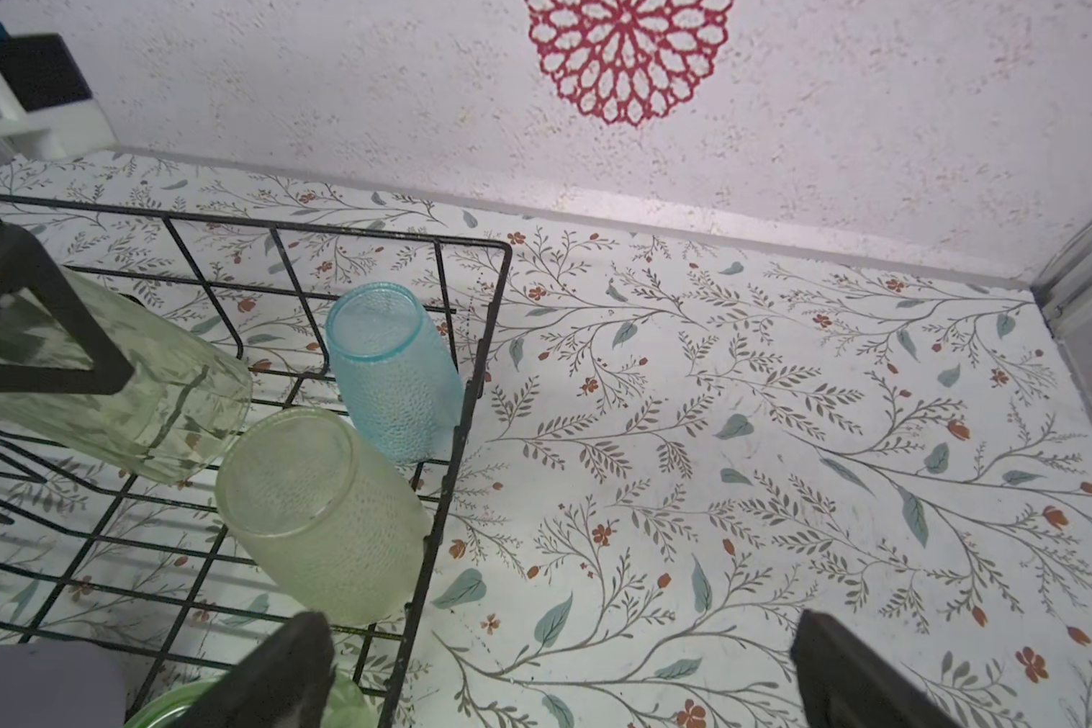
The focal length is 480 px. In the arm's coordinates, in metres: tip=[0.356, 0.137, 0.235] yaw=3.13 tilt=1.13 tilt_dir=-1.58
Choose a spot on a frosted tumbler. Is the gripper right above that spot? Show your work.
Frosted tumbler: pixel (322, 513)
Going straight down, the gripper lands at: (567, 724)
Offset right in the picture ≈ -0.097 m
Offset up in the picture ≈ 0.058 m
Picture right, in the arm's axes = (cos(yaw), sin(yaw)) = (cos(3.13), sin(3.13)) = (-1.000, 0.012)
Picture up, in the arm's axes = (-sin(yaw), cos(yaw)) = (-0.012, -1.000)
Move = offset right × picture right + offset up × picture up = -0.097 × (-1.000, 0.012) + 0.058 × (-0.012, -1.000) = (0.096, -0.059) m
New position = tip + move = (0.356, 0.137) + (0.096, -0.059) = (0.452, 0.078) m
Distance to move = √(0.096² + (-0.059)²) = 0.113 m
Lined up (within 0.02 m)? 0.113 ≥ 0.02, so no
